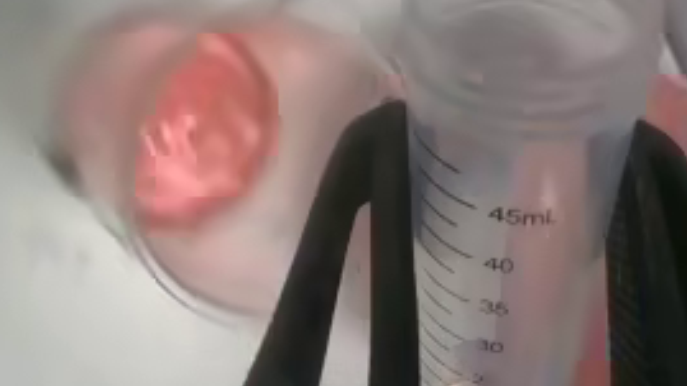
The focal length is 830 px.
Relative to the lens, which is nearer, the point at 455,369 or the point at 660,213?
the point at 660,213

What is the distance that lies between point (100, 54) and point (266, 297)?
0.106 metres

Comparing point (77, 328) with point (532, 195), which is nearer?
point (532, 195)

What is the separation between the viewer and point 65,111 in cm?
27.7

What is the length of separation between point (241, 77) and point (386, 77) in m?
0.059

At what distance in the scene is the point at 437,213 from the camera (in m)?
0.116

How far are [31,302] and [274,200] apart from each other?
8.8 centimetres

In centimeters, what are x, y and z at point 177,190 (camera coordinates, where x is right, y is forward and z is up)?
(-5.6, 29.5, 0.1)

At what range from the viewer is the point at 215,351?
315mm

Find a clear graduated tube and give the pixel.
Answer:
[506, 193]

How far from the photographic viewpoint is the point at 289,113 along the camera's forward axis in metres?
0.309

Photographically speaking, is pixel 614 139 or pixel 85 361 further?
pixel 85 361

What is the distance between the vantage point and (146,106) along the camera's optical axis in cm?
28.6

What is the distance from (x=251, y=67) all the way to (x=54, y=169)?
0.242ft

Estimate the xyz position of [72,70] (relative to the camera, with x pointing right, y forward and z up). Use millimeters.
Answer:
(-86, 276, 40)

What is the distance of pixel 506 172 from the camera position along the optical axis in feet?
0.347

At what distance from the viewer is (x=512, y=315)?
0.401 ft

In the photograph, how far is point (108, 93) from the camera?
0.281 meters
